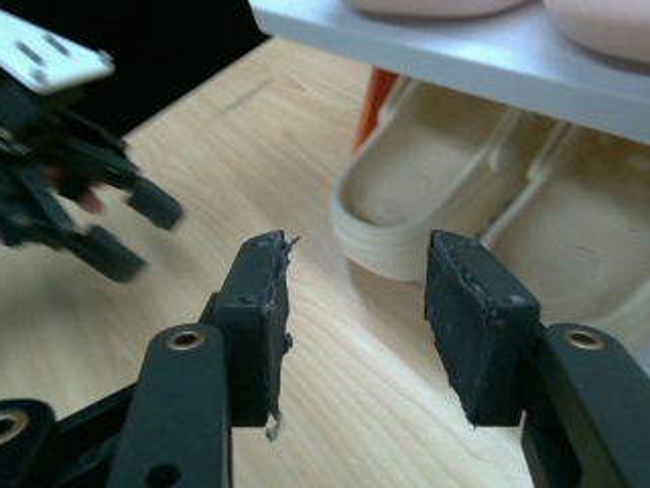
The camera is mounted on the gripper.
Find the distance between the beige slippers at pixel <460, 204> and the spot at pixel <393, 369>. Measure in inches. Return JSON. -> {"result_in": 4.1}
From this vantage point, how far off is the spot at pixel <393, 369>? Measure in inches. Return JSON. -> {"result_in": 10.3}
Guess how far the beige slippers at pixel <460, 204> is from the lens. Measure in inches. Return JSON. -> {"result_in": 9.8}
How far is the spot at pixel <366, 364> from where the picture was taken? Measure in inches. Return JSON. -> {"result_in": 10.6}
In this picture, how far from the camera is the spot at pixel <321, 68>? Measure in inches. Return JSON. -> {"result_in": 18.7}
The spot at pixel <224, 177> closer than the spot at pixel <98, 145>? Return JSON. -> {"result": false}
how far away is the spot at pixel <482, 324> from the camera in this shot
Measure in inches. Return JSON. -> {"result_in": 2.9}
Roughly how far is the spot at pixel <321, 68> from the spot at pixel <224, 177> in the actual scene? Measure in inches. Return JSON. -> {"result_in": 6.7}
